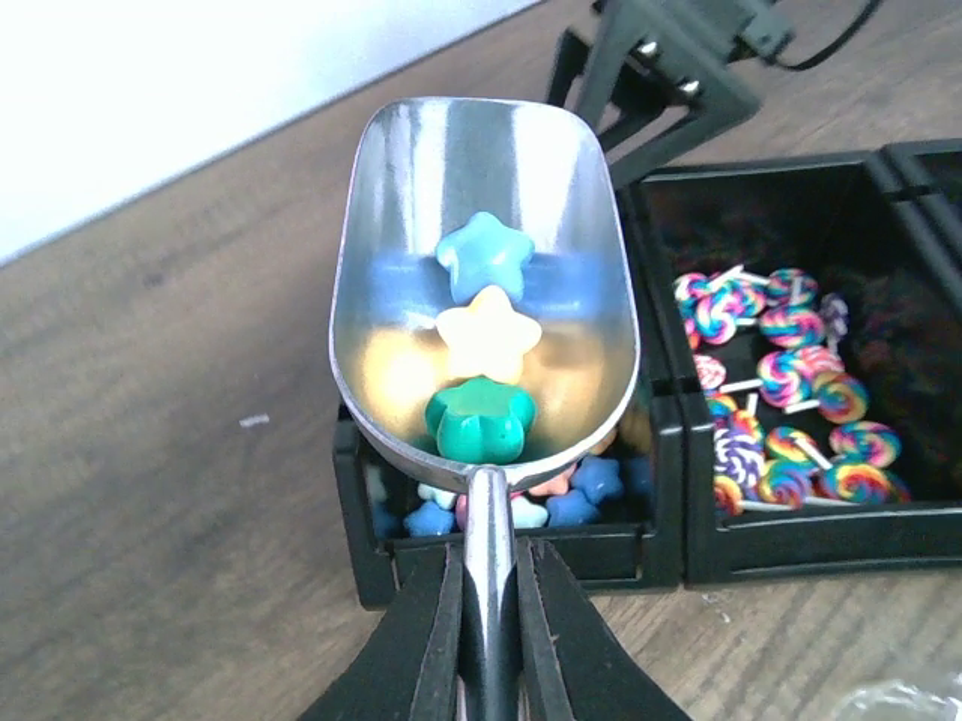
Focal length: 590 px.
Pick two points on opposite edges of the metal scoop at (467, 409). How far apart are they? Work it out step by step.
Real size ~ 4.7 cm
Edge pixels: (349, 409), (624, 409)
Size in the image = 624 - 349 = 275 px
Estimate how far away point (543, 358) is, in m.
0.122
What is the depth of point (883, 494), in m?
0.242
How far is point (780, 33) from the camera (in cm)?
21.4
